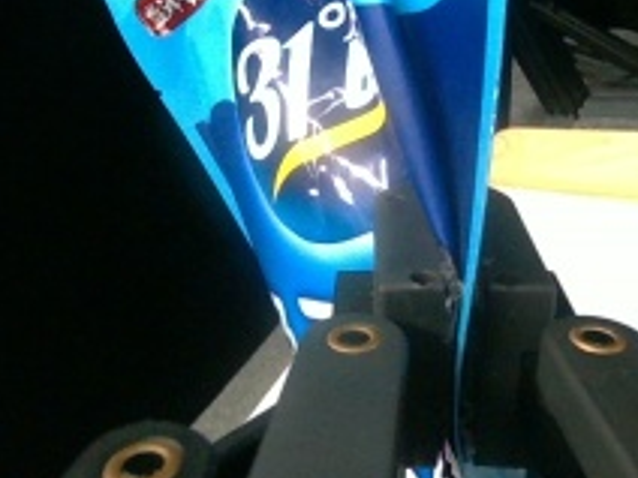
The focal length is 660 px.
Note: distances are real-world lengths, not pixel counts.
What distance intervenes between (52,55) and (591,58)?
108.7cm

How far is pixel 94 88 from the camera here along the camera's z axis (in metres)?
0.984

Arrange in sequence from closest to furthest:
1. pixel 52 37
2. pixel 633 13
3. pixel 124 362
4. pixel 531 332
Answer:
pixel 531 332 < pixel 52 37 < pixel 124 362 < pixel 633 13

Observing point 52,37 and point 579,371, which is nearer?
point 579,371

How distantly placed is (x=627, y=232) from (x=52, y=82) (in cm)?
83.9

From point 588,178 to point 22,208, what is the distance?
0.807 meters

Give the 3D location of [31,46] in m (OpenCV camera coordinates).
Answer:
(-0.398, -0.269, 0.931)

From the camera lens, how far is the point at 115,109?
1.005 meters

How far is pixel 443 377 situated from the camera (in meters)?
0.081

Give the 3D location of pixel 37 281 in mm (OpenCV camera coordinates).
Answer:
(-410, 61, 999)

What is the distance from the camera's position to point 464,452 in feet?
0.280

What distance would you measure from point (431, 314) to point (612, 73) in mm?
1512

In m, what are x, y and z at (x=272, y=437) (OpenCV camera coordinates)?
(-0.004, 0.017, 0.059)

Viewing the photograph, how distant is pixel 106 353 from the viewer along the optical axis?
1071mm

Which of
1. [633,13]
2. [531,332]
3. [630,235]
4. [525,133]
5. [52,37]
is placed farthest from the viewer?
[633,13]

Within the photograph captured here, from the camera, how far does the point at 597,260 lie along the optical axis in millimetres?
365

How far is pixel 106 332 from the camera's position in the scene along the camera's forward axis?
1.065 m

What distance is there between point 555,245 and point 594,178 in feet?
0.244

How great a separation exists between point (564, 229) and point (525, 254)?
0.336 meters

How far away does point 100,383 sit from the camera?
1.075 metres

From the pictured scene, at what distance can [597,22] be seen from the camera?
1.283 m

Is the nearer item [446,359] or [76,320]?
[446,359]
